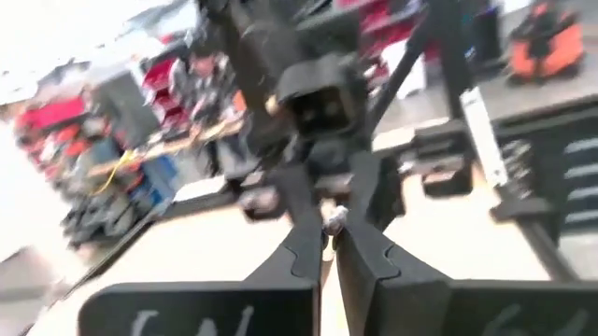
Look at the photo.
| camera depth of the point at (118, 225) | 111.1 inches. |
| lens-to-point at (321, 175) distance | 8.6 inches. |
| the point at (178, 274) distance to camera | 19.9 inches. |
